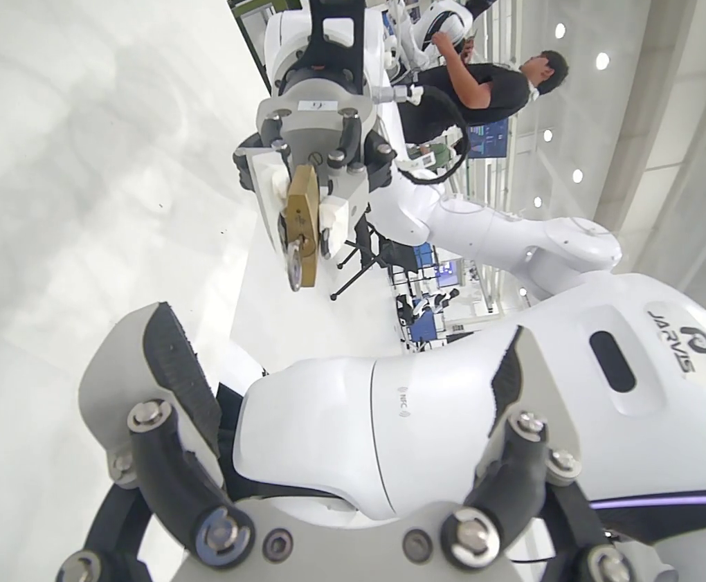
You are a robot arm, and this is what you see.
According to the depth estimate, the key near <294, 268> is 0.5 feet from the camera.
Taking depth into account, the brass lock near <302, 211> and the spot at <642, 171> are 15.1 feet apart.
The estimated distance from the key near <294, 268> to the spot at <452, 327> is 17.9 feet.
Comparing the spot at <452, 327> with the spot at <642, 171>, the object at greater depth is the spot at <452, 327>.
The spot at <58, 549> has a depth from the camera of 0.6 feet.
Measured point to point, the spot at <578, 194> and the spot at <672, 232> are 4.6 feet apart.
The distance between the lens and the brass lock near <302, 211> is 0.4 feet.
